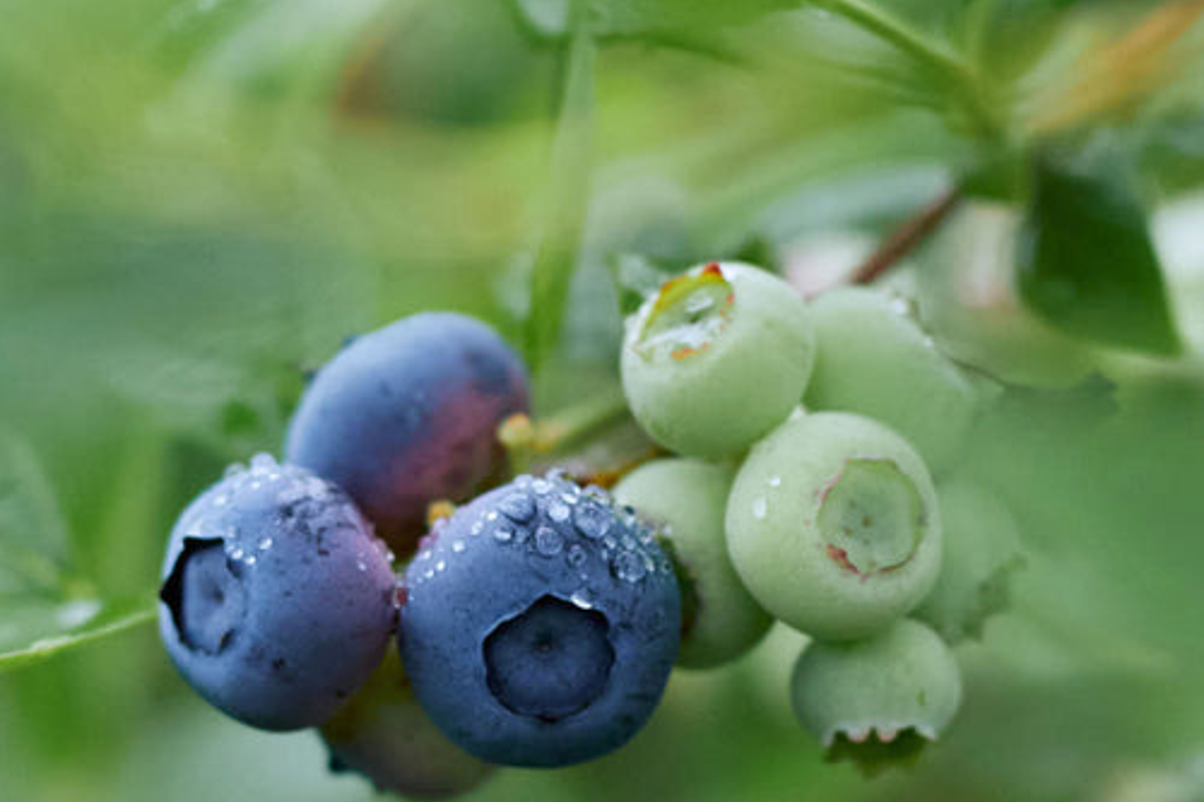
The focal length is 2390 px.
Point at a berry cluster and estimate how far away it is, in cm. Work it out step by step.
Location: (593, 559)
Edge pixels: (160, 610), (990, 502)
Size in the image = sqrt((990 - 160)^2 + (610 - 502)^2) = 837 px
Physical size ≈ 4.5 cm
Depth = focal length * physical size / size in the image = 2390 * 4.5 / 837 = 12.8 cm
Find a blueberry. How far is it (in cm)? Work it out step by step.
Location: (540, 624)
Edge pixels: (499, 762), (579, 487)
Size in the image = sqrt((579 - 499)^2 + (762 - 487)^2) = 286 px
Physical size ≈ 1.5 cm
Depth = focal length * physical size / size in the image = 2390 * 1.5 / 286 = 12.5 cm
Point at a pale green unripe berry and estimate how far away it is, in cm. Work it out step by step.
Location: (836, 526)
Edge pixels: (795, 420), (875, 629)
Size in the image = sqrt((875 - 795)^2 + (629 - 420)^2) = 224 px
Physical size ≈ 1.2 cm
Depth = focal length * physical size / size in the image = 2390 * 1.2 / 224 = 12.8 cm
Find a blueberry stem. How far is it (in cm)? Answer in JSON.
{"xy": [564, 189], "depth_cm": 14.2}
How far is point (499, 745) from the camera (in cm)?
12.9
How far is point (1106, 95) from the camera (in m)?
0.17
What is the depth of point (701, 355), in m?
0.13
